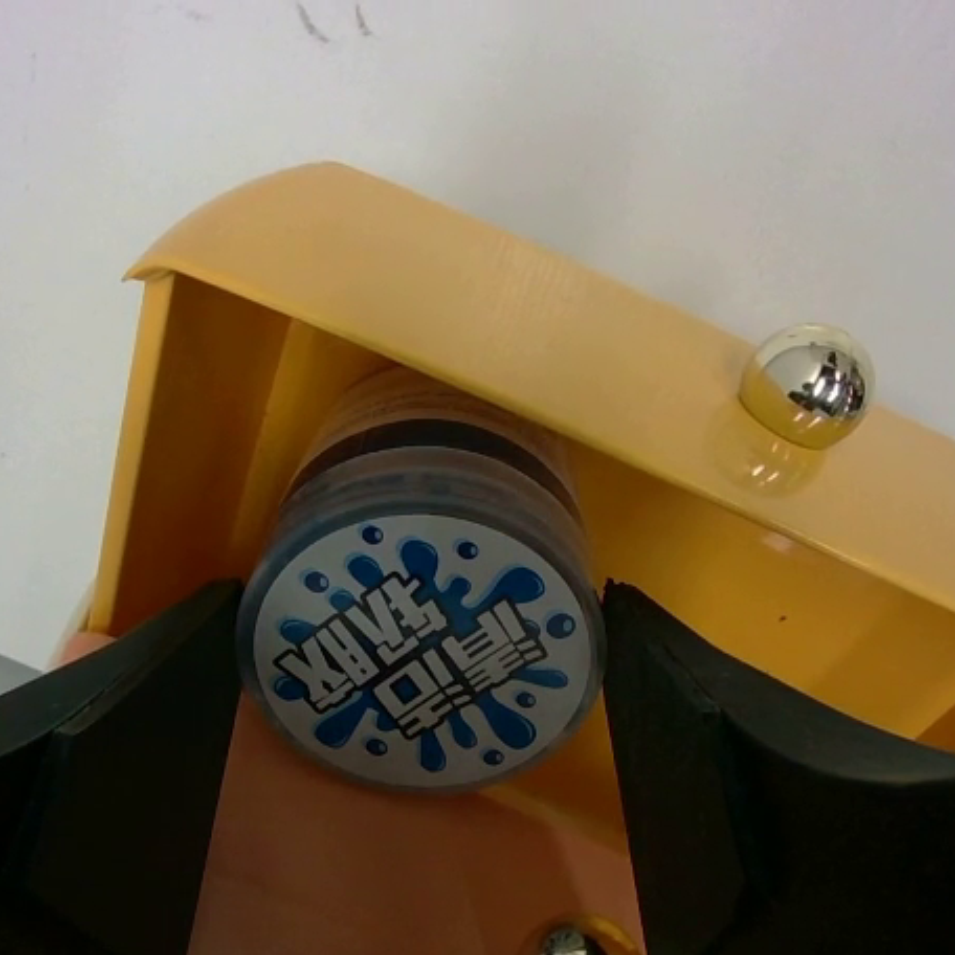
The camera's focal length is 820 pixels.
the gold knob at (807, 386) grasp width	22 millimeters
